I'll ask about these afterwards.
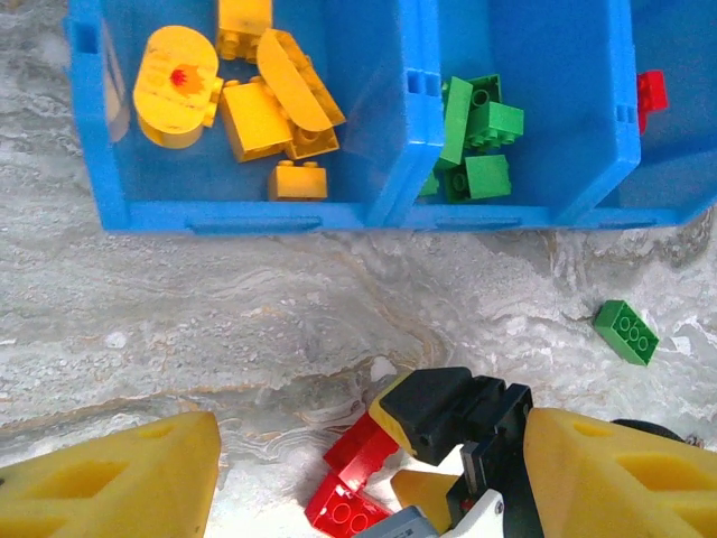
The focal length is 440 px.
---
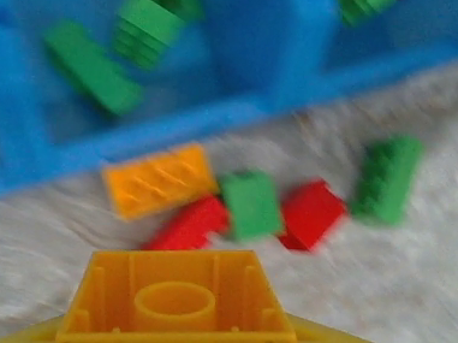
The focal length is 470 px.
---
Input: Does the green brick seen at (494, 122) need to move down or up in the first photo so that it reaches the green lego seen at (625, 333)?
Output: down
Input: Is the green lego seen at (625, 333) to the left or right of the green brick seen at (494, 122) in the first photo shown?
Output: right
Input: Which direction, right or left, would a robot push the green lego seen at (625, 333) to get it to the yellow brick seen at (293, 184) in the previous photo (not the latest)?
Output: left
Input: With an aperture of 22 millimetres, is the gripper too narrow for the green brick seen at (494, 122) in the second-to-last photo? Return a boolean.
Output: true
